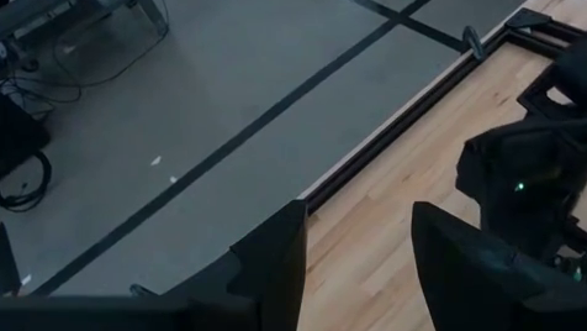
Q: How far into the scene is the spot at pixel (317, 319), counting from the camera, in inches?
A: ~20.8 in
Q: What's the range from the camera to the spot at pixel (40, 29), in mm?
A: ~2525 mm
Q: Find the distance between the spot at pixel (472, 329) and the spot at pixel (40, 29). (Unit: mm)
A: ~3038 mm
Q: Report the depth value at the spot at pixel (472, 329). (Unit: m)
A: ~0.071 m
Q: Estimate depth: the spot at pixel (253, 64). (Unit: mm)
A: ~2221 mm
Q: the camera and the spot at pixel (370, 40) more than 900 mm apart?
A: yes
